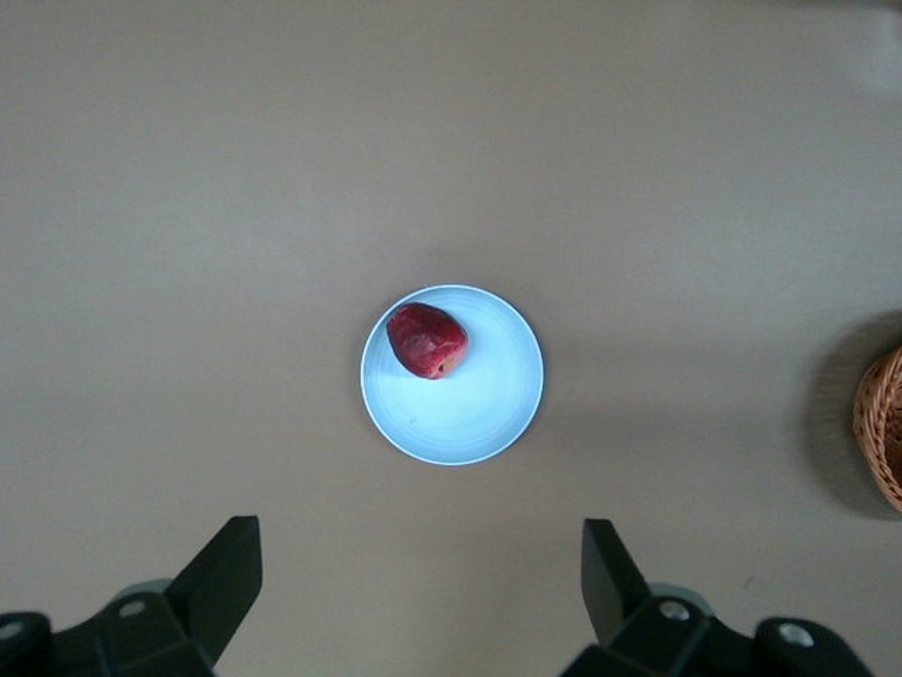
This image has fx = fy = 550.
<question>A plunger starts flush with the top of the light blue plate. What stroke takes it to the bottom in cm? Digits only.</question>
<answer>2.0</answer>
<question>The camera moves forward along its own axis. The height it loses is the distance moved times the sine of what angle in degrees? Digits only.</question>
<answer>84</answer>
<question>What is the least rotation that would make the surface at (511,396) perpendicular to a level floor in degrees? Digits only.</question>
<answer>69</answer>
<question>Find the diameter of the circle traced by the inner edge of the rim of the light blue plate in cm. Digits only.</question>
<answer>18.7</answer>
